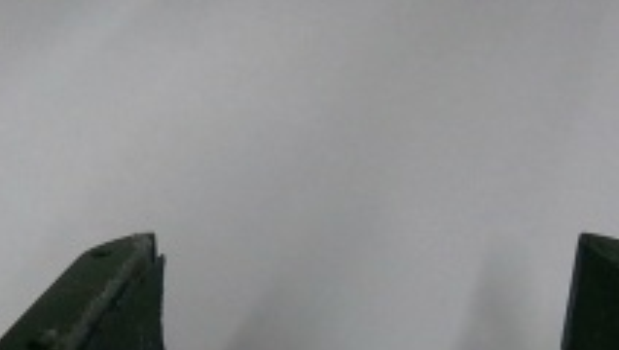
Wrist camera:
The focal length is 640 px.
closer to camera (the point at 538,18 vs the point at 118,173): point at 118,173
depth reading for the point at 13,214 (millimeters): 143
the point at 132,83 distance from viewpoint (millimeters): 172
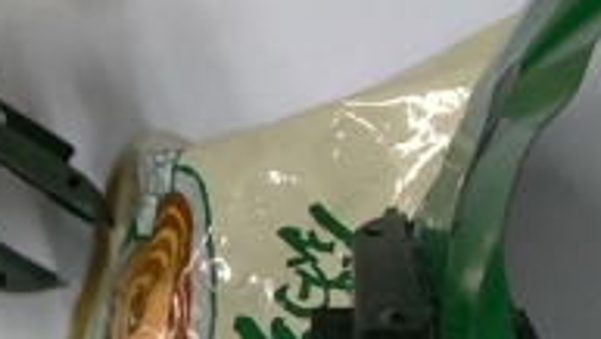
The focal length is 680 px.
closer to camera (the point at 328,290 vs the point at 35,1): point at 328,290
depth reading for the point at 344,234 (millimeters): 162
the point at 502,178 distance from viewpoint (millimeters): 77
